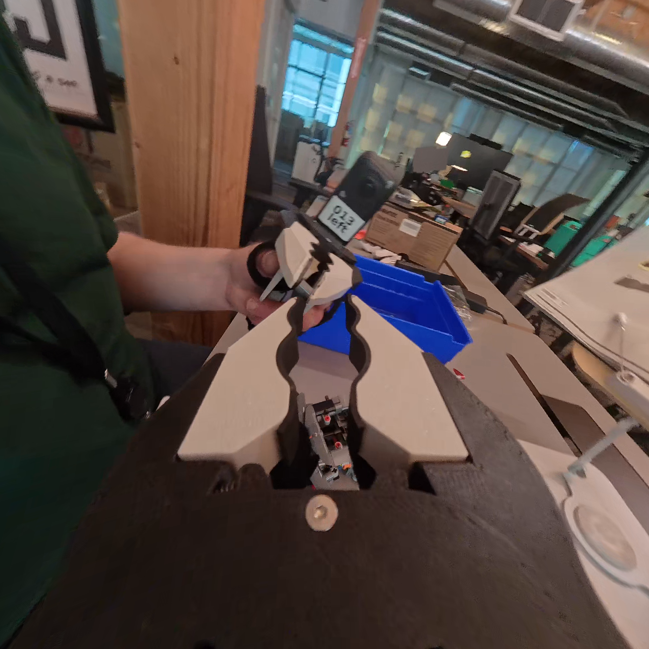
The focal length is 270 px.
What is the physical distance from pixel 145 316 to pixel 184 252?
3.205 ft

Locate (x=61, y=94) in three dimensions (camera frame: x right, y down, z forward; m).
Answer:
(-0.456, -0.400, 0.472)

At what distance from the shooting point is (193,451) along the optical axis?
6.3cm

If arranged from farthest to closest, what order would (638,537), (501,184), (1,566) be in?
(501,184) → (638,537) → (1,566)

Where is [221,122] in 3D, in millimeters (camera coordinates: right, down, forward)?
(-189, -372, 500)

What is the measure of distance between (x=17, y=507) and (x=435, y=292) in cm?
59.9

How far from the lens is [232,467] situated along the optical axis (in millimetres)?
62

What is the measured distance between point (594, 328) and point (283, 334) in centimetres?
41.6

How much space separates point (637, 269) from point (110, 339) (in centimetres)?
60.0

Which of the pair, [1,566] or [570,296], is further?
[570,296]

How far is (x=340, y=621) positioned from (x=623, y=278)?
504mm

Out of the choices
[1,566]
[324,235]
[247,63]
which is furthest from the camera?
[247,63]

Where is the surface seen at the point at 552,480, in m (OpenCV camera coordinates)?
(0.311, 0.213, 0.372)

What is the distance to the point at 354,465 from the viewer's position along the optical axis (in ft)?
0.95

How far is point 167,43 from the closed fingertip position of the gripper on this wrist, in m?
0.58

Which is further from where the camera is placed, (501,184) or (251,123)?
(501,184)

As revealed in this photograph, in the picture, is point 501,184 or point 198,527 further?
point 501,184

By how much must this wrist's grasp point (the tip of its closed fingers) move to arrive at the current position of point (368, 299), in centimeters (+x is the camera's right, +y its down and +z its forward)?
(9.8, -4.0, 45.3)

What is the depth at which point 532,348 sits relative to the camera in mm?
693

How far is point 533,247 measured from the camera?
8.360 ft

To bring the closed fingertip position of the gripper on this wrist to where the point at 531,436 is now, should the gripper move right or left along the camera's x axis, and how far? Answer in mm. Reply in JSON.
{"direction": "right", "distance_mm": 329}

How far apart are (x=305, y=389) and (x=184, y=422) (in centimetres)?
31.4

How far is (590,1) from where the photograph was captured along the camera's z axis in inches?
127.32

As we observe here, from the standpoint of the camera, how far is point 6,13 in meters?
0.40

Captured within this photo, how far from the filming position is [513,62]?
4.42m

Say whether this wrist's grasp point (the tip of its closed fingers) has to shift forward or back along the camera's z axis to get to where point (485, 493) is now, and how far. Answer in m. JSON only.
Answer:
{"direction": "back", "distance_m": 0.096}

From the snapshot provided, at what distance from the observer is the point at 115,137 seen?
201.0 centimetres
